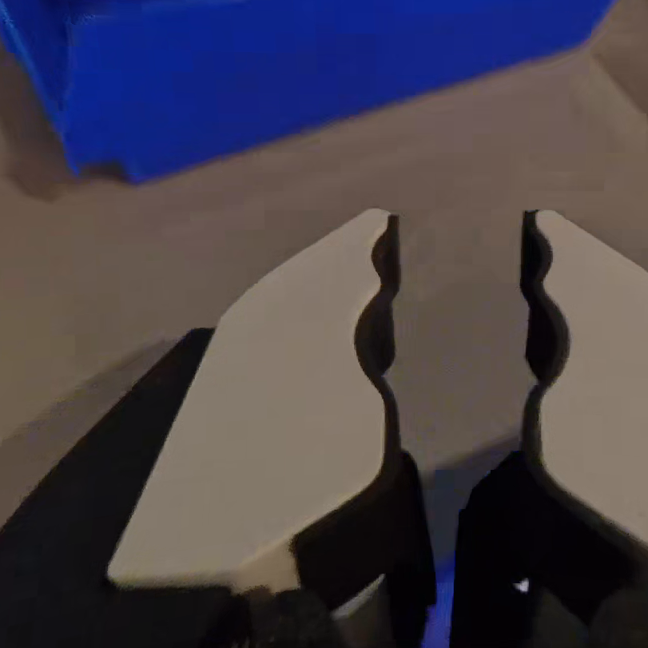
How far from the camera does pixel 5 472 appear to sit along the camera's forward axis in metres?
0.247

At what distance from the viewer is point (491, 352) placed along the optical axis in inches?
10.79

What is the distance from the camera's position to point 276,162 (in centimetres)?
30.2

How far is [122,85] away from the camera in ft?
0.738

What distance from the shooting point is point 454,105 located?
0.325 m

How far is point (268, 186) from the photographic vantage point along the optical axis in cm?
29.7
